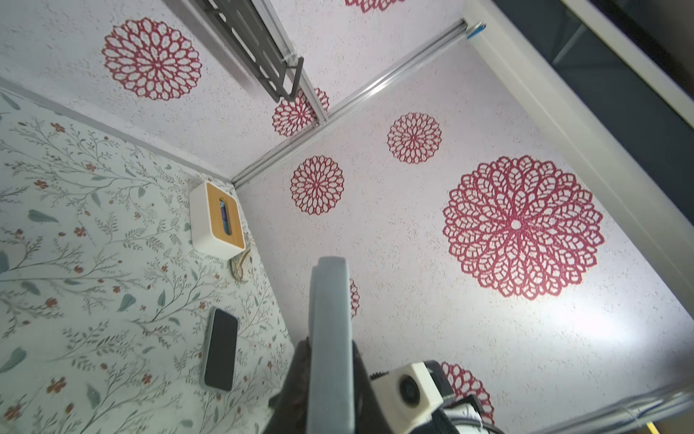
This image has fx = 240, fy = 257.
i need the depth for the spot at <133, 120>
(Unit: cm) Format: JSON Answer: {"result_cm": 58.4}
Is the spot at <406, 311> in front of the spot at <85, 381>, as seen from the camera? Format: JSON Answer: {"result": false}
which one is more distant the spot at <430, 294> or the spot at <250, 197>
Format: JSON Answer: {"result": "spot at <250, 197>"}
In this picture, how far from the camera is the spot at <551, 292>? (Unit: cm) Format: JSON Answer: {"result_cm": 66.0}
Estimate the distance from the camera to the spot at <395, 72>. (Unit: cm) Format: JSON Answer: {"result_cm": 83.0}
